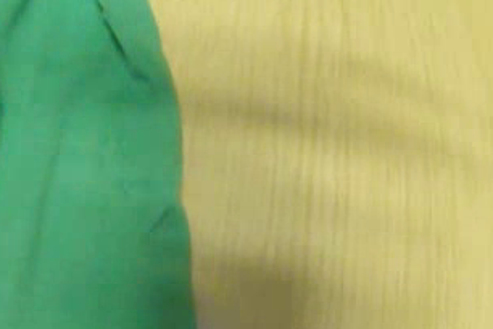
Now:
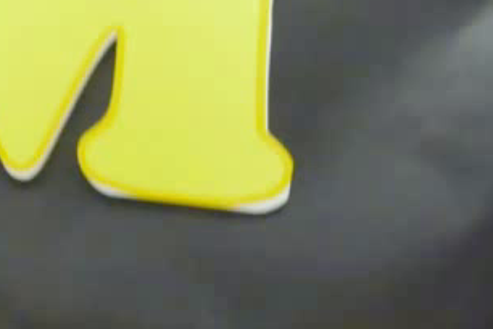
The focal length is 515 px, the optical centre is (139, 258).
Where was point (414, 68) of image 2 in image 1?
hidden
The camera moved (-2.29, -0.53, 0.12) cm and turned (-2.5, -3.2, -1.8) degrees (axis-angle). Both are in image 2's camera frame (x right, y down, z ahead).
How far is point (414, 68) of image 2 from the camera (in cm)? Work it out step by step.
Same point in image 1: hidden, so can't triangulate
Estimated depth ≈ 34.4 cm
